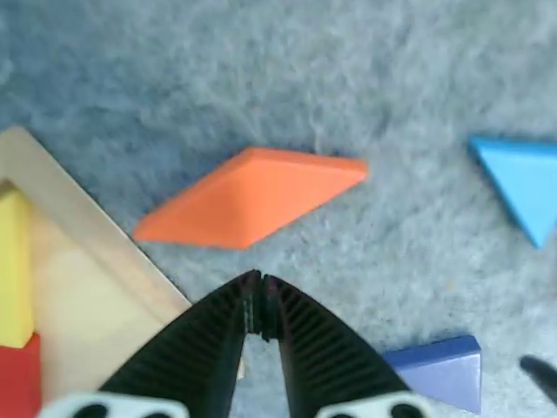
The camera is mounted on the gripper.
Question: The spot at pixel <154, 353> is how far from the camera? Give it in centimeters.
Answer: 8.7

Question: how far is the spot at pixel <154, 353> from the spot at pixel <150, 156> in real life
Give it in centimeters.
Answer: 5.8

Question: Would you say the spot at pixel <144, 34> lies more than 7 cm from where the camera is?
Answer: yes

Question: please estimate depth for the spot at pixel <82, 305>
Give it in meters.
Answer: 0.147

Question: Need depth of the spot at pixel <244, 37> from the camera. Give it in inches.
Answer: 4.0

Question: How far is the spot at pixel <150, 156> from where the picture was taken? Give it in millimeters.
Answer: 118

